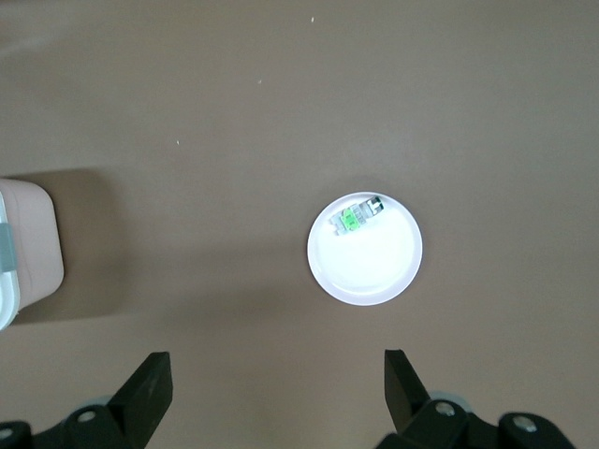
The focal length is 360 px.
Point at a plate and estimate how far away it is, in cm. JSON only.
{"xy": [367, 266], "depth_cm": 60.0}
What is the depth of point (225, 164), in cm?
59.6
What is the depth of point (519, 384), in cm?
60.9
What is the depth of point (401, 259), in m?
0.596
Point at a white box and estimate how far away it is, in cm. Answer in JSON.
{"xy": [30, 243], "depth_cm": 53.1}
